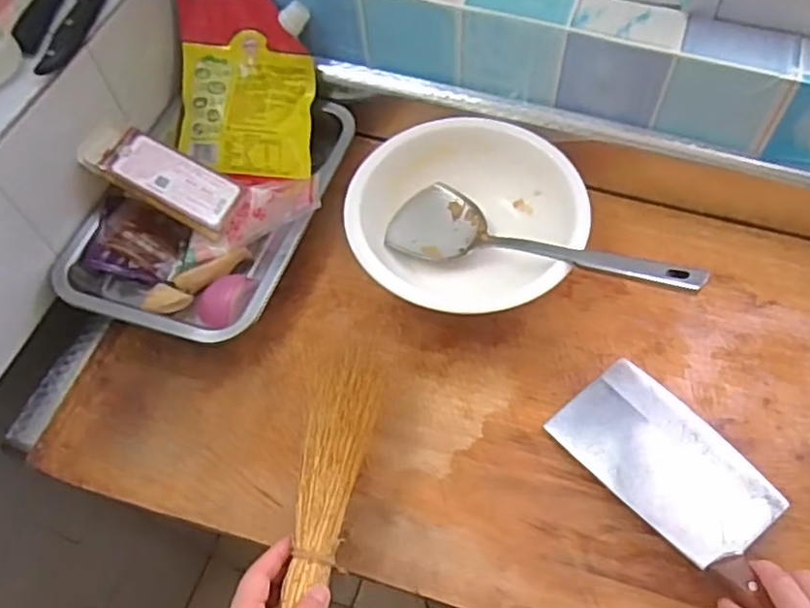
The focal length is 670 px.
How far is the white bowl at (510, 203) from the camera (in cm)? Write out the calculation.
Opposite edges: (342, 216), (591, 216)
Actual span ≈ 24.1 cm
Apparent span = 591 − 342 = 249 px
Depth = focal length × actual span / apparent span = 670 × 24.1 / 249 = 64.8 cm
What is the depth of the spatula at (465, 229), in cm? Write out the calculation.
Opposite edges: (385, 235), (707, 274)
Actual span ≈ 29.2 cm
Apparent span = √((707 − 385)² + (274 − 235)²) = 324 px
Depth = focal length × actual span / apparent span = 670 × 29.2 / 324 = 60.4 cm
